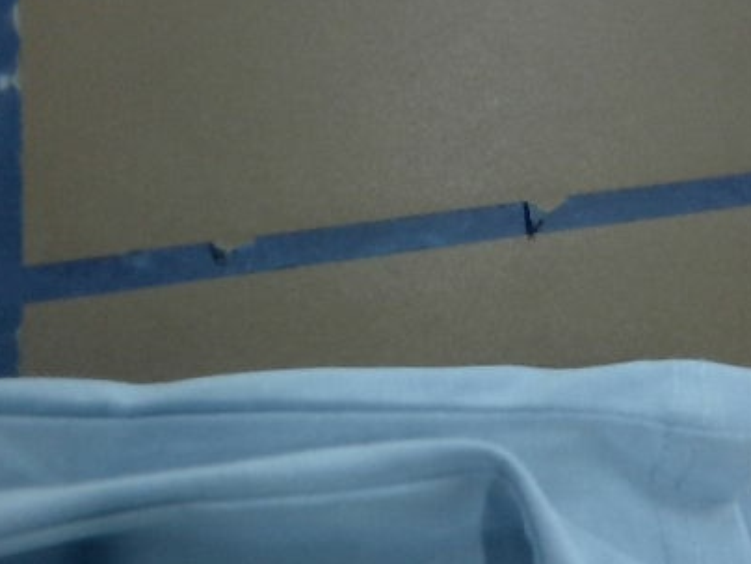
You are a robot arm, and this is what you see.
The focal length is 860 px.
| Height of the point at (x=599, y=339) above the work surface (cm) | 0 |
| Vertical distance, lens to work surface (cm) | 18 |
